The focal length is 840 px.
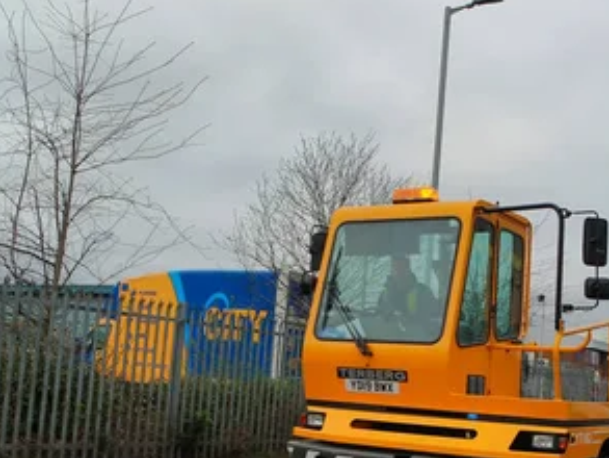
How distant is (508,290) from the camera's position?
24.1ft

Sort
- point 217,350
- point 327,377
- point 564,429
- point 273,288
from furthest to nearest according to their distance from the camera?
point 273,288 → point 217,350 → point 327,377 → point 564,429

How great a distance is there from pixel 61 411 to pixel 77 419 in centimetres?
22

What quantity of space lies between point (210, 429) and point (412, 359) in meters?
5.55

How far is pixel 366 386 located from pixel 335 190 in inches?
433

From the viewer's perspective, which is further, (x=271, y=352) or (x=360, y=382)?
(x=271, y=352)

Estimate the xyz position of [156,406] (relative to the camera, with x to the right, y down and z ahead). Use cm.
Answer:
(-192, 232, 1082)

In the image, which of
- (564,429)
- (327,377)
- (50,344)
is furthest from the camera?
(50,344)

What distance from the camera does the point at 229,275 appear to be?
18300mm

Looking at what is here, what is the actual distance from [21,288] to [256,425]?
4.55 m

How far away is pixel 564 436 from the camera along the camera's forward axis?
6.07 metres

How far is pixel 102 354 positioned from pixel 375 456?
15.5 feet

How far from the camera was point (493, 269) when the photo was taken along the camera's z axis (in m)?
7.12

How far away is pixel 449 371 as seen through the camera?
6.57 meters

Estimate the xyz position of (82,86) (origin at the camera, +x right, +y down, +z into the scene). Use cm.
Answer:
(-290, -184, 1122)

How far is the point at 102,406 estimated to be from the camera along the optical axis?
10155 millimetres

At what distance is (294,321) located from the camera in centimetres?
1435

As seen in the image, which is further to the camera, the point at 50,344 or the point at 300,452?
the point at 50,344

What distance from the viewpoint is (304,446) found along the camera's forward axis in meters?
7.01

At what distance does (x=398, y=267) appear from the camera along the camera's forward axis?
7.28m

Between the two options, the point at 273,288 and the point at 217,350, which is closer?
the point at 217,350

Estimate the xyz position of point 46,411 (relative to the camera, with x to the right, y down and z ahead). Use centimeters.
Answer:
(-296, 210, 960)

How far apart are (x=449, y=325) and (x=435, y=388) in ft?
1.71
